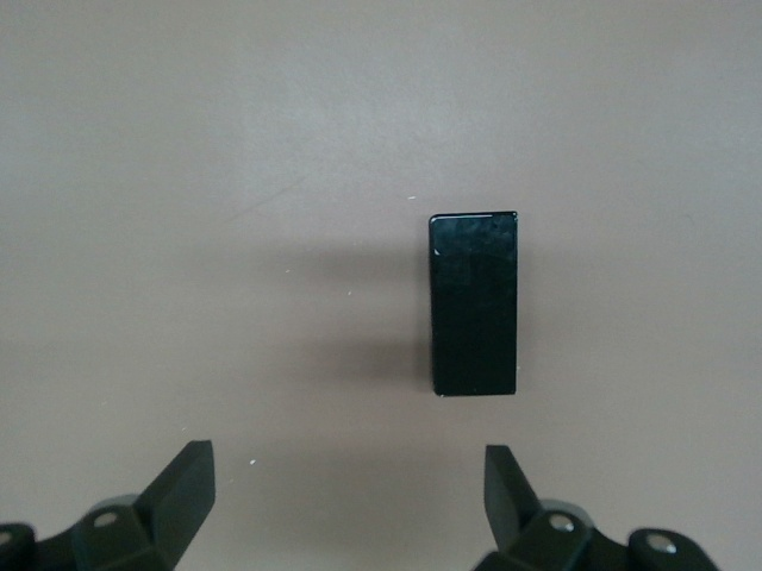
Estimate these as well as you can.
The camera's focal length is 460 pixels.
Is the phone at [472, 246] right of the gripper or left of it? Easy: right.
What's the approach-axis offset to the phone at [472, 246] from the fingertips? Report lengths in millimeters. Around 218 millimeters to go.
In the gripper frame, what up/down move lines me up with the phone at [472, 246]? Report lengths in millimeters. Shift 68 millimeters up.
